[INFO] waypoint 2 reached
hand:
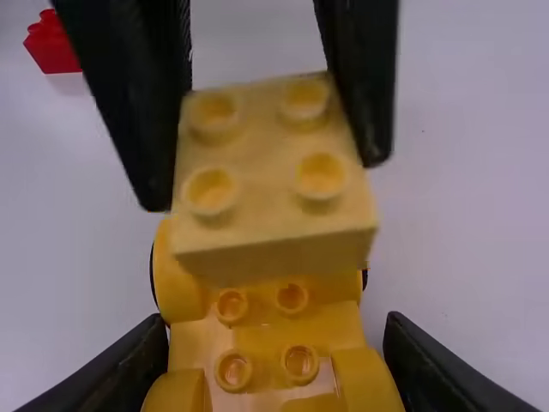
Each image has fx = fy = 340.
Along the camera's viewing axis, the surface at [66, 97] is 187 mm out.
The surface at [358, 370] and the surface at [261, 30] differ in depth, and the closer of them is the surface at [358, 370].
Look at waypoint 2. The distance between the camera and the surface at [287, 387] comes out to 75 mm.
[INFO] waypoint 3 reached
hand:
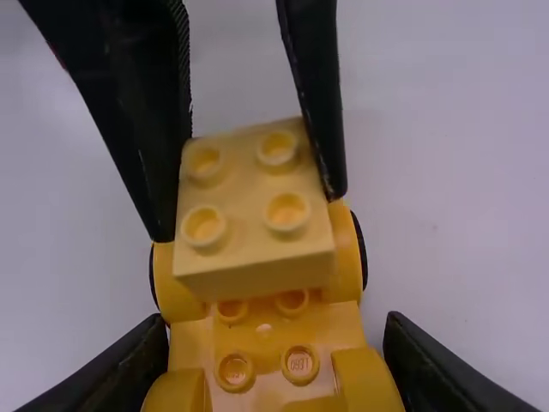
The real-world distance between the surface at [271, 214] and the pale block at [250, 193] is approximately 9 mm.
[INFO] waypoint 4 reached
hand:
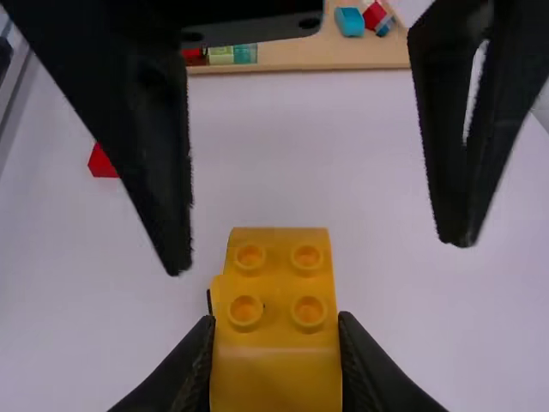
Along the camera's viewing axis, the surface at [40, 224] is 310 mm out.
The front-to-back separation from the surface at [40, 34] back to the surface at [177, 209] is 27 mm.
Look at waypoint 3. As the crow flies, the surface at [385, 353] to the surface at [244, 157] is 66 mm.
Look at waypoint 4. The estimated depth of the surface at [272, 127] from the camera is 405 mm.
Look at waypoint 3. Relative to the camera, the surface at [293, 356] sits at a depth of 82 mm.
